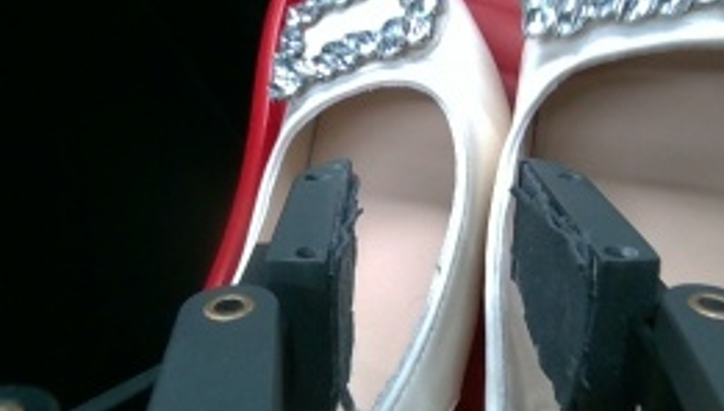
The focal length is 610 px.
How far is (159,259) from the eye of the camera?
4.322 feet

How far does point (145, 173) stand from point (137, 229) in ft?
0.38

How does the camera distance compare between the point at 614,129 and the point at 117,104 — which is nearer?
the point at 614,129

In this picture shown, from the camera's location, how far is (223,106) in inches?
53.55

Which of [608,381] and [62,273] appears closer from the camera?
[608,381]

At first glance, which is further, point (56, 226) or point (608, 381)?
point (56, 226)

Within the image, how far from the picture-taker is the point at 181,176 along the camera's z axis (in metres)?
1.32

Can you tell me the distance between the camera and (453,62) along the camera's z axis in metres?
0.15

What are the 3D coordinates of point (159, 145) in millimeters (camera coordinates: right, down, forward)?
(-421, -126, 1269)

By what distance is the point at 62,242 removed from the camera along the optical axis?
45.59 inches

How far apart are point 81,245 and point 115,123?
244 mm

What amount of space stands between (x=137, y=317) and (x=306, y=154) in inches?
48.96

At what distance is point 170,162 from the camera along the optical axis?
1295mm

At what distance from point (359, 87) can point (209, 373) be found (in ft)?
0.34

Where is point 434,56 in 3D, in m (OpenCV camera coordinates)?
(0.018, -0.037, 0.150)

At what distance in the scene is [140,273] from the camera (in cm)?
128.5

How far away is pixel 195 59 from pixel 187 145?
0.18 m

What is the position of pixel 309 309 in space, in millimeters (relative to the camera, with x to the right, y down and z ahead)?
(-7, 13, 78)

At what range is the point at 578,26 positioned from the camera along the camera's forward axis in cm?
14.0

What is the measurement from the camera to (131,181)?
123.7cm

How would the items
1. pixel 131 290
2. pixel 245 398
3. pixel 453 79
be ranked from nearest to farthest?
pixel 245 398
pixel 453 79
pixel 131 290

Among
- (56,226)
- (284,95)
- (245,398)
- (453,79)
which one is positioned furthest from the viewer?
(56,226)

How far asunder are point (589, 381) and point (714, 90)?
0.307ft
